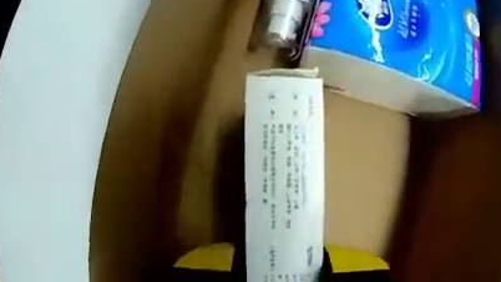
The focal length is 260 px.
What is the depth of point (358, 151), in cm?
15.5
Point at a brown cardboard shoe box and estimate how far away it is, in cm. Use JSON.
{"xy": [487, 209], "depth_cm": 8.7}
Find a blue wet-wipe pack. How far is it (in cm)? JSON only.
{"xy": [393, 44], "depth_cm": 10.0}
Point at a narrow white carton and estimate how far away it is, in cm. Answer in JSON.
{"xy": [284, 140], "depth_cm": 8.6}
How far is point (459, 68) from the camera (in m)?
0.101
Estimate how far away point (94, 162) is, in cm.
15.0
